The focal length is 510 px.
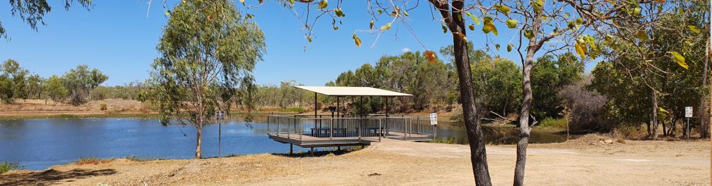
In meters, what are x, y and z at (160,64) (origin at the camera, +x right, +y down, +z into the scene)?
(-7.91, -1.15, 20.64)

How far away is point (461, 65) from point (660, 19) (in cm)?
239

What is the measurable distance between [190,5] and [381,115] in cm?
868

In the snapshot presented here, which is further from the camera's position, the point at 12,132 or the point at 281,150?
the point at 12,132

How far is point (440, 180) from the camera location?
32.7ft

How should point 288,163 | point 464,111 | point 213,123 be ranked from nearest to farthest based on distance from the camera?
1. point 464,111
2. point 288,163
3. point 213,123

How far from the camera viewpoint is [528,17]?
15.5ft

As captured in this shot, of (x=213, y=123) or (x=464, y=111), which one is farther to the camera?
(x=213, y=123)

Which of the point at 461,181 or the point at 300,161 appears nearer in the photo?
the point at 461,181

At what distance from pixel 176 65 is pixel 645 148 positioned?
17695 mm

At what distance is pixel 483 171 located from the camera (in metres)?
4.61

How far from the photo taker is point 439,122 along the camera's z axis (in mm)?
54875

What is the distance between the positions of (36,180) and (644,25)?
12834 millimetres

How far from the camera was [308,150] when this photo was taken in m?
22.4

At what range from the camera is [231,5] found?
719 inches

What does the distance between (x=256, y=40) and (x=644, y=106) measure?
2001 centimetres

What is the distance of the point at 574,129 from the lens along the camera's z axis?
3925 centimetres

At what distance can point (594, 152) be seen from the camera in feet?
55.3

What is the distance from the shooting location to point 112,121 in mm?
58719

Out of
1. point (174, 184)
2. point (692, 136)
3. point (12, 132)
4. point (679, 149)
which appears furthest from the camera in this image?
point (12, 132)

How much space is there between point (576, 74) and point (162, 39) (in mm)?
35747

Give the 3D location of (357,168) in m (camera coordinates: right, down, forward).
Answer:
(0.03, 1.84, 12.54)

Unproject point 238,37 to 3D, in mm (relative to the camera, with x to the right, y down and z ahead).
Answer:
(-4743, -2224, 20672)
